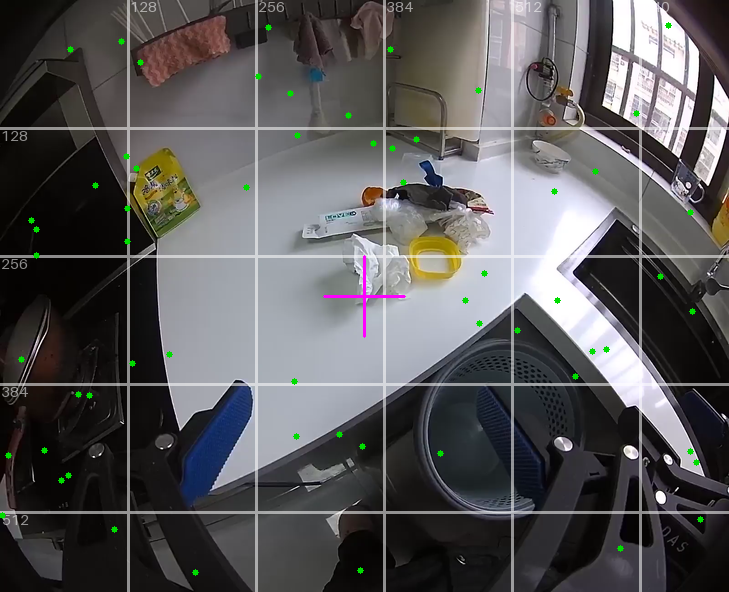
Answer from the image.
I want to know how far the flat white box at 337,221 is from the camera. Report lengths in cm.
42 cm.
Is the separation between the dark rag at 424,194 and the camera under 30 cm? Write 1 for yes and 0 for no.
0
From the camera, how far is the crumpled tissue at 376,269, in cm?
35 cm.
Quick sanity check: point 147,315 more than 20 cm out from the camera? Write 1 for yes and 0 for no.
1
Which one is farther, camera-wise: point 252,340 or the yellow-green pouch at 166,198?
The yellow-green pouch at 166,198.
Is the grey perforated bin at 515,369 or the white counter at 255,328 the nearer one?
The white counter.
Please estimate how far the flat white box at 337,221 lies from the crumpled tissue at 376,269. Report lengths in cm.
13 cm.
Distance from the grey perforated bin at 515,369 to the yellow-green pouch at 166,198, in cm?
77 cm.
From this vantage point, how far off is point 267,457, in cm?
25 cm.
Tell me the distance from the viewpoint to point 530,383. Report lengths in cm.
41 cm.
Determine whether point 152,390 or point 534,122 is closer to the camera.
Point 152,390.
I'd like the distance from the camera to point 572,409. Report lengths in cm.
32 cm.
